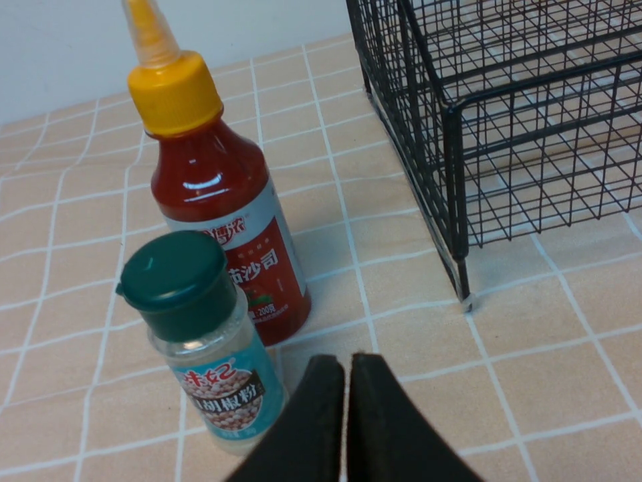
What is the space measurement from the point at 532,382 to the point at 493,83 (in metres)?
0.251

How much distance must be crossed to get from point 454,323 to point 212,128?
0.468 feet

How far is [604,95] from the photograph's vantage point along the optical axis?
396 millimetres

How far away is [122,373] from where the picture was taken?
1.006ft

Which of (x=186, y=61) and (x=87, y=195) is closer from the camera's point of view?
(x=186, y=61)

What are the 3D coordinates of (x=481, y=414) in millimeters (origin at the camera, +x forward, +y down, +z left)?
(248, 72, -66)

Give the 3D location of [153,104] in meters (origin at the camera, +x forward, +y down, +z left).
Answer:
(0.222, -0.049, 0.061)

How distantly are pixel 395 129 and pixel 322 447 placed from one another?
30.7cm

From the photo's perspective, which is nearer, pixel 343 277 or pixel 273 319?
pixel 273 319

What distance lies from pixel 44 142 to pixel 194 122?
1.105 feet

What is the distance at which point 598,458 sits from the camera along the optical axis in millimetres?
225

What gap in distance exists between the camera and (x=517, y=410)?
9.70 inches

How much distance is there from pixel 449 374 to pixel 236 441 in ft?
0.315

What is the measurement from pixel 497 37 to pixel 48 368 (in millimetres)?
397

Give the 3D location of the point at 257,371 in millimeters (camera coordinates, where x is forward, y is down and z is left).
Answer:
(237, 51, 25)

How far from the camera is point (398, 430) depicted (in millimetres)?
86

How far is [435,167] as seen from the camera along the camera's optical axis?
0.275 m

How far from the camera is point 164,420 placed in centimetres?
28.0

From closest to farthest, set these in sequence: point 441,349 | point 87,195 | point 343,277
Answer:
1. point 441,349
2. point 343,277
3. point 87,195

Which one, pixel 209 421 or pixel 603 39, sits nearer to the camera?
pixel 209 421

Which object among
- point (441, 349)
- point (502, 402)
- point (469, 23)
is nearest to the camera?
point (502, 402)

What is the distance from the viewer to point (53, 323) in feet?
1.135

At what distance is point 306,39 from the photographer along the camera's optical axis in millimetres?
541
